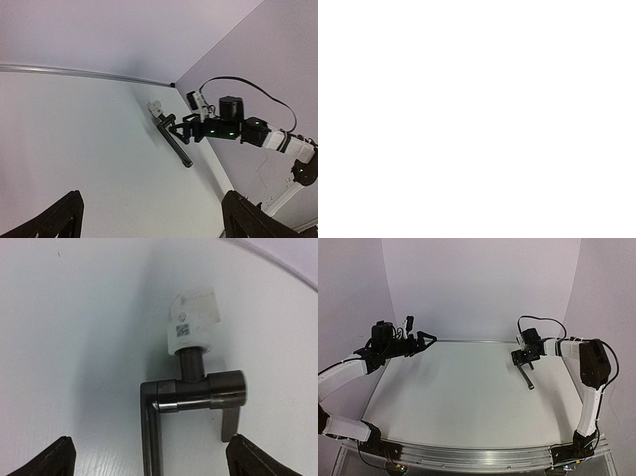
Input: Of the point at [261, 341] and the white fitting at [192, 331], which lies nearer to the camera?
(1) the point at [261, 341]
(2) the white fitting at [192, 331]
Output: (2) the white fitting at [192, 331]
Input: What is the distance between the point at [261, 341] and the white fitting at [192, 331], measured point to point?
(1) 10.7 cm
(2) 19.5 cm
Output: (1) 10.7 cm
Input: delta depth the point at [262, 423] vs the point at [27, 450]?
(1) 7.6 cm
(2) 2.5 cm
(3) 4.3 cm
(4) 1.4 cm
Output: (3) 4.3 cm
